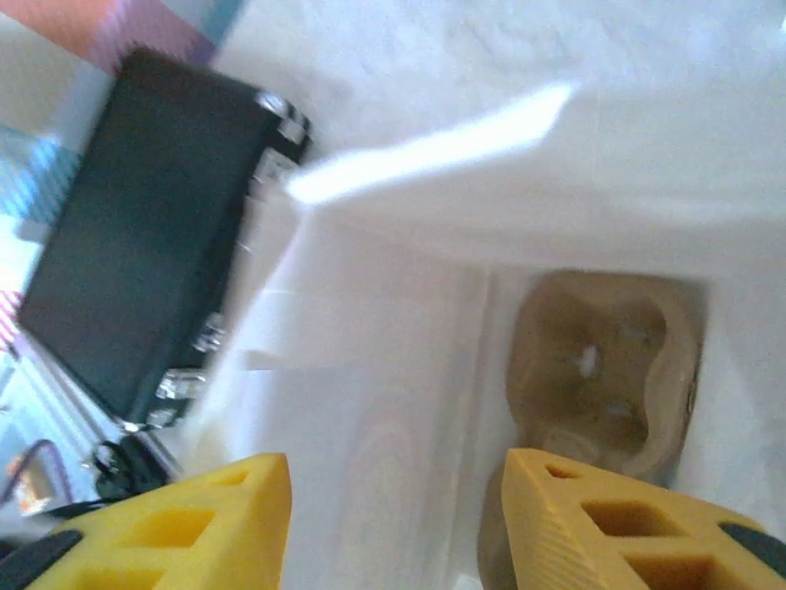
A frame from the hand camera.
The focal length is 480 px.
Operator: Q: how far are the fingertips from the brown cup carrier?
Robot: My estimate: 232 mm.
